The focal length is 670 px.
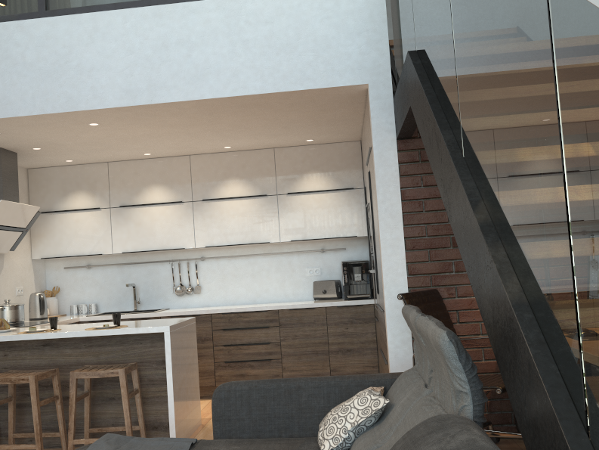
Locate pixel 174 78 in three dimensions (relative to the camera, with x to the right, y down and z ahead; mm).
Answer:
(-873, -1026, 4664)

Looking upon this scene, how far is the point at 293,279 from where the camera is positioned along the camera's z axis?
22.7 feet

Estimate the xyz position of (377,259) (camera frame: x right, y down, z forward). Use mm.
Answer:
(588, 264, 5104)

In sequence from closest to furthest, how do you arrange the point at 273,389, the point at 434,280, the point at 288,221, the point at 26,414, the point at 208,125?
1. the point at 273,389
2. the point at 434,280
3. the point at 26,414
4. the point at 208,125
5. the point at 288,221

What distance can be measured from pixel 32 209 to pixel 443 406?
489cm

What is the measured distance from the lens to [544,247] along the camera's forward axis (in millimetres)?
1519

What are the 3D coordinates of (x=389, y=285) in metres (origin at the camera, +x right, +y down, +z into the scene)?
(0.60, 0.40, 4.48)

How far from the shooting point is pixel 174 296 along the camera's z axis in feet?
23.0

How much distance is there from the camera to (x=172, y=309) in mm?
6765

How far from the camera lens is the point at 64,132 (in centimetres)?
535

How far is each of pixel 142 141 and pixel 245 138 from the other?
930 mm

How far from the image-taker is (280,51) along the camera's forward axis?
4.63 metres

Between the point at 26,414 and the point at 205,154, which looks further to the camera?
the point at 205,154

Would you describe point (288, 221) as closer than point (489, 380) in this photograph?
No

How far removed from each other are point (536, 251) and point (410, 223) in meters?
2.92

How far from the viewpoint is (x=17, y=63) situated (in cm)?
475

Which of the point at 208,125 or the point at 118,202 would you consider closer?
the point at 208,125

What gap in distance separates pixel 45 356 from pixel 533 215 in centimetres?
416

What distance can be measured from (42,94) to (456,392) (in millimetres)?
3877

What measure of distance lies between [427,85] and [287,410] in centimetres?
164

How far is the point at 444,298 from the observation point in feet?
14.6

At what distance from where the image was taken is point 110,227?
6766mm

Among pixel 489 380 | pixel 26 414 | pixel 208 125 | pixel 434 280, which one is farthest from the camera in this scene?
pixel 208 125
